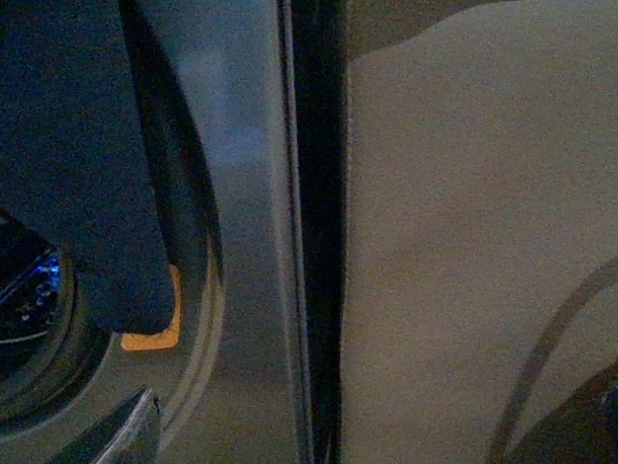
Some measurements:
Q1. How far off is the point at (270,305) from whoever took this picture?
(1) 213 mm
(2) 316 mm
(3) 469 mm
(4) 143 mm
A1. 2

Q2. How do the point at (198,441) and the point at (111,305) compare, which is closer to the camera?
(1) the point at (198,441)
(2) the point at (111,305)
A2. 2

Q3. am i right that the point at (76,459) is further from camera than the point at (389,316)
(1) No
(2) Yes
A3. 1

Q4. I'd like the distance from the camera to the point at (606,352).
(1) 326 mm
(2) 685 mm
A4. 1

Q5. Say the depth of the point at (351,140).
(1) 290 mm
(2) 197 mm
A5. 1

